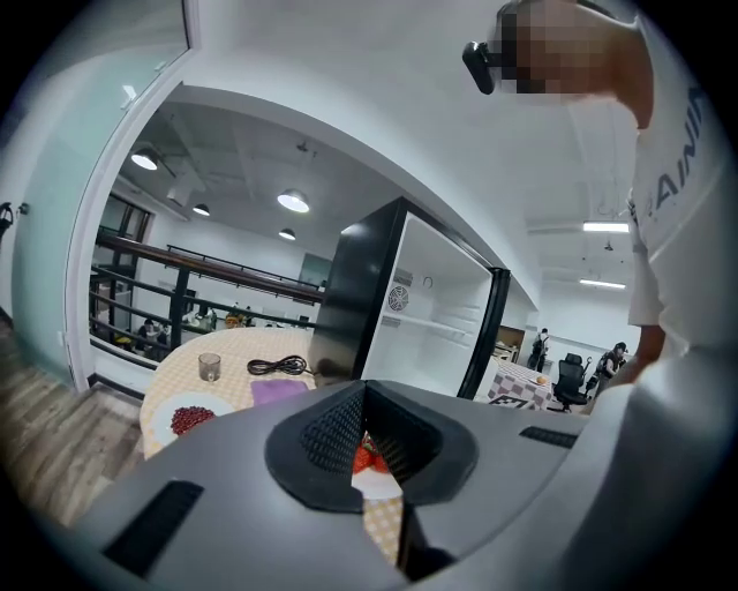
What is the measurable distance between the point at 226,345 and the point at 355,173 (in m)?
3.194

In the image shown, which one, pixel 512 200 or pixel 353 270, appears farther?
pixel 512 200

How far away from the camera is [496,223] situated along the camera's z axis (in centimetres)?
213.1

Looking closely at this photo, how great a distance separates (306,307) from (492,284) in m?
5.139

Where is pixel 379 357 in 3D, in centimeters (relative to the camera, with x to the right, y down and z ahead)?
(5.0, 20.8, 57.7)

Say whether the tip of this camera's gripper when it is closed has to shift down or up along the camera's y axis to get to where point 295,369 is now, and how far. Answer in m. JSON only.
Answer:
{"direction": "down", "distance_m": 0.168}

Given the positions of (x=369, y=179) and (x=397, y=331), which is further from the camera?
(x=369, y=179)

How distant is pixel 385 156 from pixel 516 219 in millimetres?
2945

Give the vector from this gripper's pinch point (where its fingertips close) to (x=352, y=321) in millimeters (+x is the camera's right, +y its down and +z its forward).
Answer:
(-34, -4, 232)

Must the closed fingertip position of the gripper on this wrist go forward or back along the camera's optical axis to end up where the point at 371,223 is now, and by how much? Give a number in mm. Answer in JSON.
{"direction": "forward", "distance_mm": 264}

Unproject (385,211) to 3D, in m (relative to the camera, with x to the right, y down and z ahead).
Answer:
(0.041, -0.171, 0.329)

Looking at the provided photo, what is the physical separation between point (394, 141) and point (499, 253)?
216.3cm

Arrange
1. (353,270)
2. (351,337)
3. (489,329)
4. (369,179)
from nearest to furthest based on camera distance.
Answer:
(351,337) → (353,270) → (489,329) → (369,179)

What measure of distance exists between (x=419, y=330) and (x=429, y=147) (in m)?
1.891

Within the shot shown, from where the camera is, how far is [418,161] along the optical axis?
1.336m

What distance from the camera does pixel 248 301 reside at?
4.505 meters

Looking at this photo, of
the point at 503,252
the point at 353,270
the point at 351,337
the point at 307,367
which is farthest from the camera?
the point at 503,252

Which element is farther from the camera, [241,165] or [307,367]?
[241,165]

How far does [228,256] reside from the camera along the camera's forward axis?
4.607m

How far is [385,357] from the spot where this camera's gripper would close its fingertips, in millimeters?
508

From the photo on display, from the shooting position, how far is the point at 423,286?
0.622 m

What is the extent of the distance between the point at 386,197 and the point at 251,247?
4.417m

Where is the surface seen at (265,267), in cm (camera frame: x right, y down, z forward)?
(-329.9, -98.0, 527.3)

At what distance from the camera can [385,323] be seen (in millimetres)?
570

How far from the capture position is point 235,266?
189.00 inches

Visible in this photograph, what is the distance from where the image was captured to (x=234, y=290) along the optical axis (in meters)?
4.299

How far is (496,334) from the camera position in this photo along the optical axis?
45.2 centimetres
